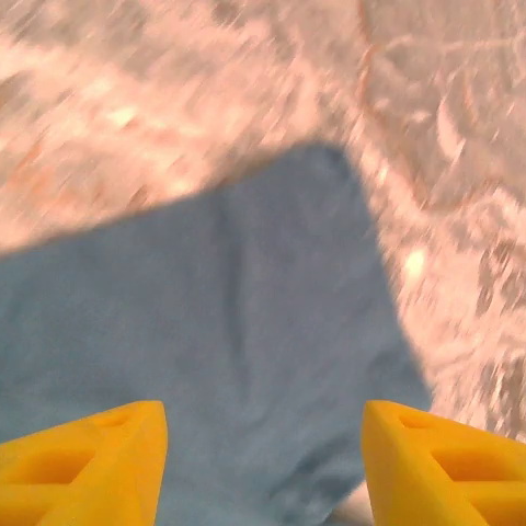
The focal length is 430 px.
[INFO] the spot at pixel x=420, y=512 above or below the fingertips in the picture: below
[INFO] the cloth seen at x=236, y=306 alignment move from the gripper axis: left 1.2cm, then down 3.3cm
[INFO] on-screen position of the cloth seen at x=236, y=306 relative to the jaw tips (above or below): above
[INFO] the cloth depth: 20.0cm
